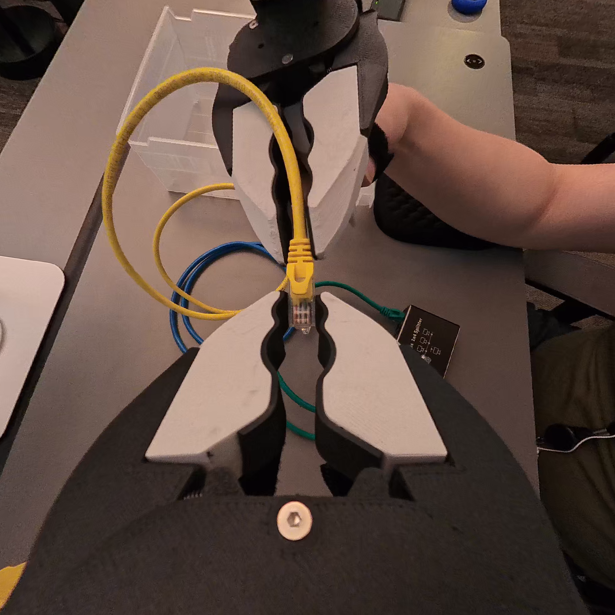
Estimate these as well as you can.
the switch at pixel (x=429, y=339) vs the yellow boot at pixel (x=300, y=276) closest: the yellow boot
the plug at pixel (x=300, y=316) vs point (x=254, y=372) closest: point (x=254, y=372)
point (x=213, y=378) vs point (x=211, y=250) closest: point (x=213, y=378)
